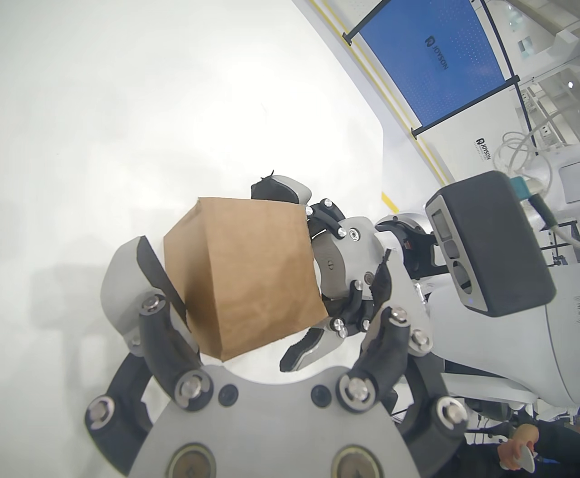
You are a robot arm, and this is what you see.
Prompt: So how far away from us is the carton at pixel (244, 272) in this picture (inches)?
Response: 4.3

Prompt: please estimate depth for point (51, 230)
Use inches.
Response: 5.0

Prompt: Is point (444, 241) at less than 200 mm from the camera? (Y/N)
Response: Y

